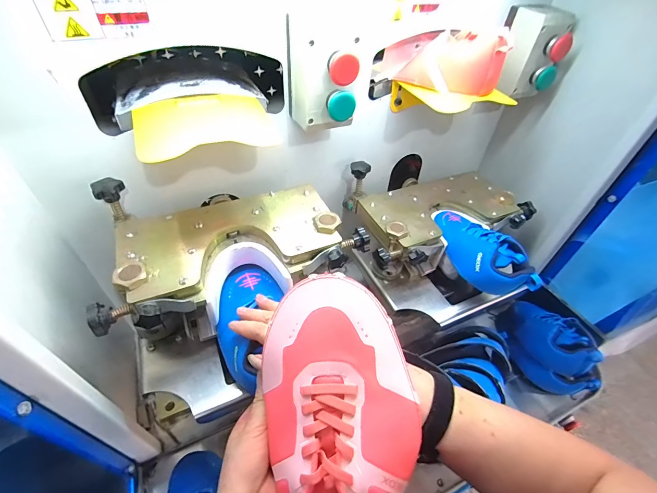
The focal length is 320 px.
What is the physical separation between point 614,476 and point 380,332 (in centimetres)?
21.7

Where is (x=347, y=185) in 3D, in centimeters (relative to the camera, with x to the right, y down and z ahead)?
(3.7, -11.9, 63.4)

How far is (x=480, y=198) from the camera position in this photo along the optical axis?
0.63m

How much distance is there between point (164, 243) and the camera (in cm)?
41.6

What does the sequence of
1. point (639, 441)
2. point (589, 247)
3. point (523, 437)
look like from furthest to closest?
point (639, 441) → point (589, 247) → point (523, 437)

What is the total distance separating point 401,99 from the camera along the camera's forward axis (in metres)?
0.55

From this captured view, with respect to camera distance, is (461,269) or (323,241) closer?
(323,241)

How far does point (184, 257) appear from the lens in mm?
403

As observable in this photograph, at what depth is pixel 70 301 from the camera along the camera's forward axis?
429mm

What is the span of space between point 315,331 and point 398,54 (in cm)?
45.7

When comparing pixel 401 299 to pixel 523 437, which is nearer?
pixel 523 437

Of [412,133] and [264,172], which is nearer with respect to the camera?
[264,172]

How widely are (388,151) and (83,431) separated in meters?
0.61

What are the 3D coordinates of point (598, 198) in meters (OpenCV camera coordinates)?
(0.466, -0.082, 0.561)

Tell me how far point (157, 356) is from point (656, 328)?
786 millimetres

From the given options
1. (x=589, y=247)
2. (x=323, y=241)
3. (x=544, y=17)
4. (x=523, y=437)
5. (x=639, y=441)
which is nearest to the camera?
(x=523, y=437)

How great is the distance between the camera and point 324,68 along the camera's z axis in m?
0.39

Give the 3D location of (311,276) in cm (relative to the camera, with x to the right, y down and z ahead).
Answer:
(-1.7, 3.0, 32.3)

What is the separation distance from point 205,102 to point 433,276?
0.48m

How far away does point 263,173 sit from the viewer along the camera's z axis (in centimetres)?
52.8

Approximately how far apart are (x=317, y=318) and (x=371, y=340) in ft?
0.18

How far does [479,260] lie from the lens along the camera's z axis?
19.73 inches

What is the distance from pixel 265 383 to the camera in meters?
0.33
